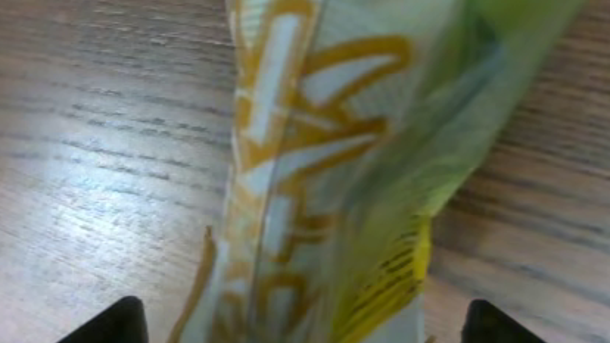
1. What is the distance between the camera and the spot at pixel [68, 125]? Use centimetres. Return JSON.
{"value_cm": 13.5}
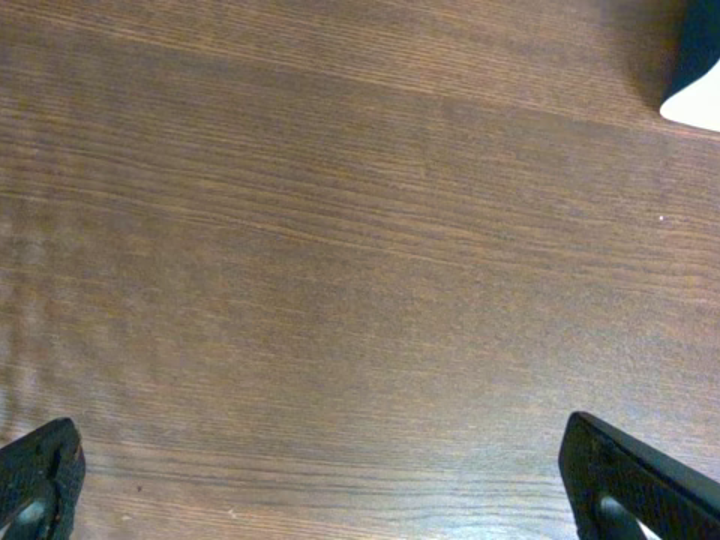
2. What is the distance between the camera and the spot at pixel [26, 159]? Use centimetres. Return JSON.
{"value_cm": 28.4}
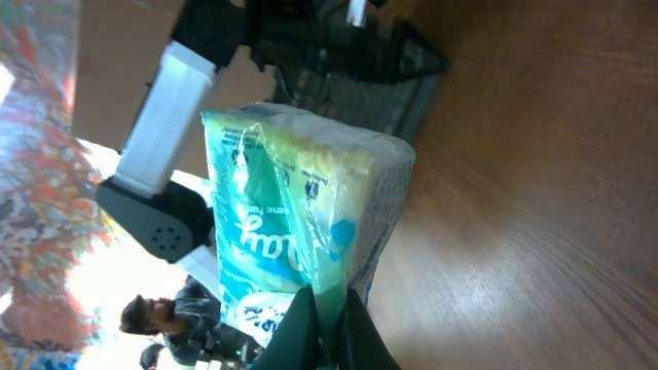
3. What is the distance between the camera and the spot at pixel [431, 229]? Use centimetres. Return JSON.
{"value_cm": 49.2}
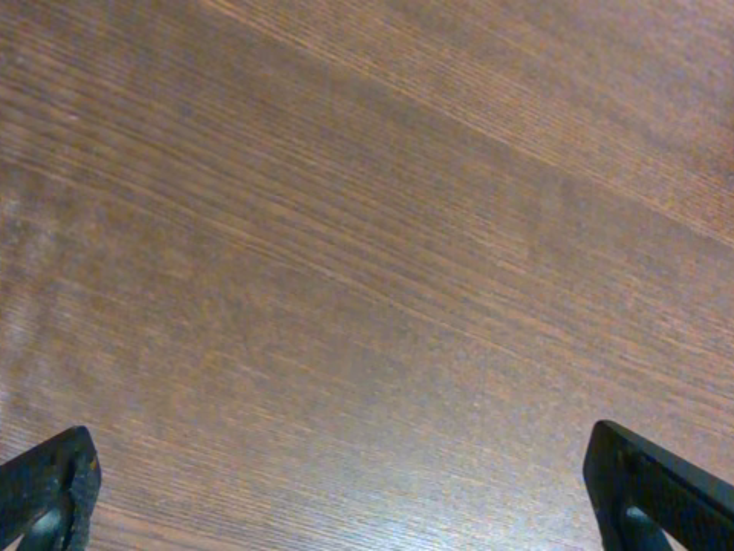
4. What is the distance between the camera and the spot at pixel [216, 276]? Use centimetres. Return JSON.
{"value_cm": 24.5}
